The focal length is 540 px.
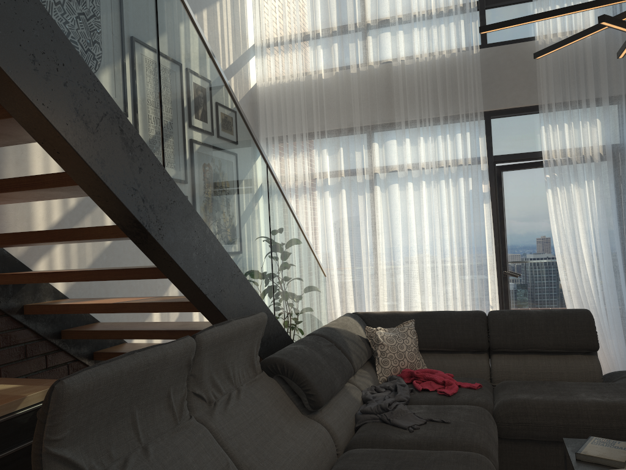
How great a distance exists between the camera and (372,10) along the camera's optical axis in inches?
215

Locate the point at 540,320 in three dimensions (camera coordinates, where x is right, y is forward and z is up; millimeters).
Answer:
(1473, 3516, -553)

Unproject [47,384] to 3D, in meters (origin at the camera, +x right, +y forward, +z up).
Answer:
(-1.12, 2.29, -0.63)

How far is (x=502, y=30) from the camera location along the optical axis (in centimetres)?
535

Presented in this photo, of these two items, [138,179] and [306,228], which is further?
[306,228]

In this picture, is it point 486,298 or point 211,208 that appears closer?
point 211,208

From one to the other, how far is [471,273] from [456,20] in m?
2.42

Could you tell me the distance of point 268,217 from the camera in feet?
10.1

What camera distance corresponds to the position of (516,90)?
519cm

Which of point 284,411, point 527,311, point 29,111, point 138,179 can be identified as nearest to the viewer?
point 29,111

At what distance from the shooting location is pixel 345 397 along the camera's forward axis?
2811 mm

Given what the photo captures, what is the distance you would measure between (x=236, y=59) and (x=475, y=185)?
270 cm

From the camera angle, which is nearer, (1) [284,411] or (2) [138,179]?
(2) [138,179]

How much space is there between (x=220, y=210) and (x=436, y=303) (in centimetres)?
328

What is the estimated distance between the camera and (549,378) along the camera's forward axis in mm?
3334

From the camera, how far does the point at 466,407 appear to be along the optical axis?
108 inches

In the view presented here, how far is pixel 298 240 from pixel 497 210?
2.63m

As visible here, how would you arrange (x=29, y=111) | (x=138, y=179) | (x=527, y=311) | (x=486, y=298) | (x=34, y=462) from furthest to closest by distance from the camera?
1. (x=486, y=298)
2. (x=527, y=311)
3. (x=138, y=179)
4. (x=29, y=111)
5. (x=34, y=462)

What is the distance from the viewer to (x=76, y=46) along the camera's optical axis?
1.68 m

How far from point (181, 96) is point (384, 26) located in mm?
3879

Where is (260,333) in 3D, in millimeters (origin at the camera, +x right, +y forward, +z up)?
(-238, 2435, -441)

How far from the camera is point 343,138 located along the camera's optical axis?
552cm

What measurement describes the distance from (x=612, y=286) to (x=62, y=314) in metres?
4.35
